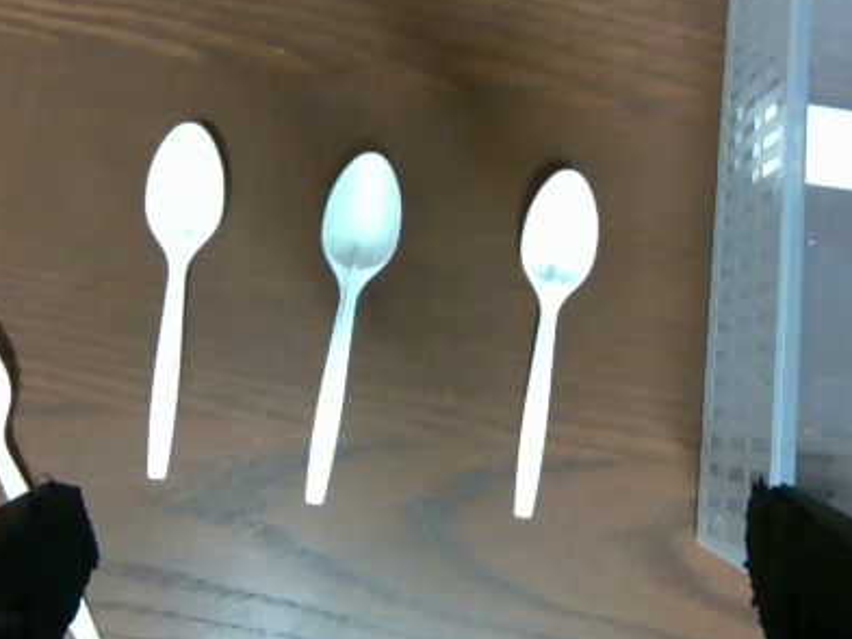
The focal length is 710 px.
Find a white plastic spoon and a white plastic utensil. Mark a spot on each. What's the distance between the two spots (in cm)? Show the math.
White plastic spoon: at (562, 217), depth ≈ 34.6 cm
White plastic utensil: at (365, 198), depth ≈ 33.9 cm
Gap across the image ≈ 9.7 cm
Depth gap = 34.6 - 33.9 = 0.7 cm
Straight-line distance = √(gap across the image² + depth gap²) = √(9.7² + 0.7²) = 9.7 cm
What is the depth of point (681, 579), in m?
0.33
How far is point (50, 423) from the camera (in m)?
0.33
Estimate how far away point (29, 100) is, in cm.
35.3
